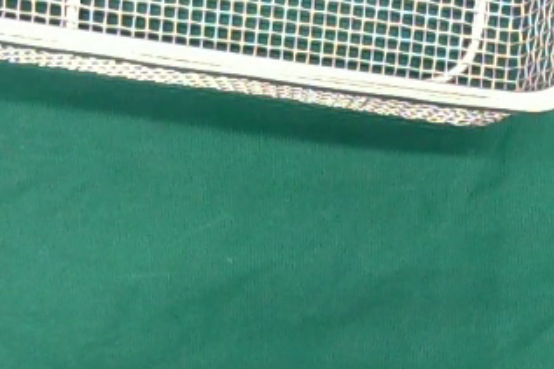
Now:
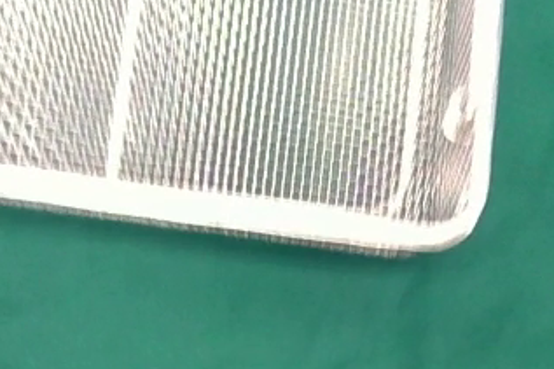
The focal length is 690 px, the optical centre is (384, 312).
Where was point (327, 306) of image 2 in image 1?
[372, 203]
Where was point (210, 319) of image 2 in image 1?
[214, 220]
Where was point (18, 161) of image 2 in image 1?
out of view
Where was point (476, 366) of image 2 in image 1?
out of view
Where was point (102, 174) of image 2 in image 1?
[57, 16]
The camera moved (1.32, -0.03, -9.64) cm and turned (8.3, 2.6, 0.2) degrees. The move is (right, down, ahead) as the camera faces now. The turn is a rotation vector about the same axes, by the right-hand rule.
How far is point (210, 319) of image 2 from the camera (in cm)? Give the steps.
Match in image 1: (214, 220)
Lens distortion: small
Corrected for the turn = (214, 220) rotated by (-8.3, -2.6, -0.2) degrees = (182, 321)
Shift in x = 182 - 210 = -28 px
Pixels from centre = 182 - 384 = -202 px
Depth = (focal length · move right - pixels from centre · move ahead) / shift = (690 · 1.32 - (-202) · (-9.64)) / (-28) = (910.8 - 1947.28) / (-28) = -1036.48 / (-28) = 37.0 cm
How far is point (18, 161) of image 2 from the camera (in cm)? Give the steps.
Match in image 1: out of view, so can't triangulate
Depth ≈ 35.1 cm
